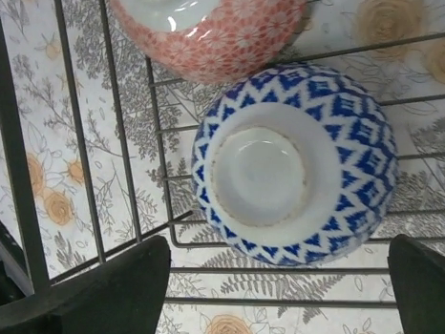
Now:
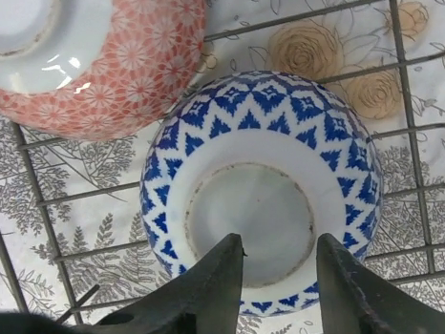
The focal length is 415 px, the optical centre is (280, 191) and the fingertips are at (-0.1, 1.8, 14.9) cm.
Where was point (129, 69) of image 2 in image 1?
[240, 17]
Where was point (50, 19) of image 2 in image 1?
out of view
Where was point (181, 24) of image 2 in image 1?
out of view
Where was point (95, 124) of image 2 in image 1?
[209, 63]
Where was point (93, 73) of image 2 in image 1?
[212, 18]
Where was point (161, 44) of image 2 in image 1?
out of view
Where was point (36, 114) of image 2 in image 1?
[168, 50]
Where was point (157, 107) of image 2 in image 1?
[259, 56]
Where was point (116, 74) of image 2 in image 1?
[229, 21]
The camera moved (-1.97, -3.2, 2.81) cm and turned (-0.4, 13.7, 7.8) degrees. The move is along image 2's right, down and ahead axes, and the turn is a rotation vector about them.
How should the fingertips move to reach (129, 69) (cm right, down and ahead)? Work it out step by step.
Same point in image 1: (240, 17)
Lens distortion: small
Without the rotation = (240, 17) rotated by (0.4, -13.7, -7.8) degrees = (110, 17)
Parallax in y = 17 − 69 = -52 px
Pixels from centre = 17 − 191 = -174 px
Depth = (focal length × move down − pixels from centre × move ahead) ÷ parallax = (415 × (-3.2) − (-174) × 2.81) ÷ (-52) = (-1328 − (-488.94)) ÷ (-52) = -839.06 ÷ (-52) = 16.1 cm
Right of the camera = (x − centre x) × depth ÷ focal length = (129 − 280) × 16.1 ÷ 415 = -5.9 cm
Down from the camera = (y − centre y) × depth ÷ focal length = (69 − 191) × 16.1 ÷ 415 = -4.7 cm
Offset = (right, down, depth) − fingertips = (-5.9, -4.7, 16.1) − (-0.1, 1.8, 14.9) = (-5.8, -6.5, 1.2) cm
Between the fingers? no
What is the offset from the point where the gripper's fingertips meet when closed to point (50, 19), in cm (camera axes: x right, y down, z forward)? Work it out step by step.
Same point in image 1: out of view, so can't triangulate
Depth by eye ≈ 13.6 cm
Right of the camera ≈ -7.7 cm
Down from the camera ≈ -5.7 cm
Offset = (right, down, depth) − fingertips = (-7.7, -5.7, 13.6) − (-0.1, 1.8, 14.9) = (-7.6, -7.5, -1.3) cm
Between the fingers? no
